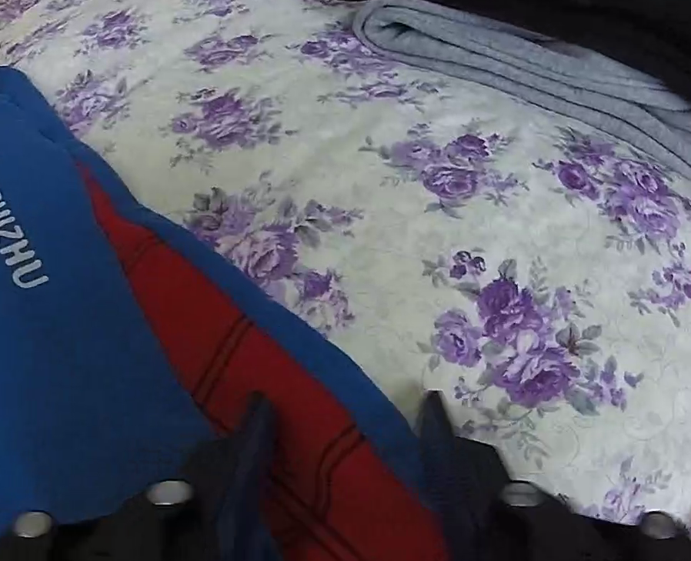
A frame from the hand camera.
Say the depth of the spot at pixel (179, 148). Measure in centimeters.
about 19.2 cm
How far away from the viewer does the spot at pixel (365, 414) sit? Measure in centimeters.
about 11.3 cm
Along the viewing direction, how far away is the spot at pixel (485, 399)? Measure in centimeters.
about 11.7 cm
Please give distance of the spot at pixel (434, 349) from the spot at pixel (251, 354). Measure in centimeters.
about 4.9 cm
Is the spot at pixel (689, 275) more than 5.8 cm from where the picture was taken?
yes
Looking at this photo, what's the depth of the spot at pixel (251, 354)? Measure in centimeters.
about 12.3 cm
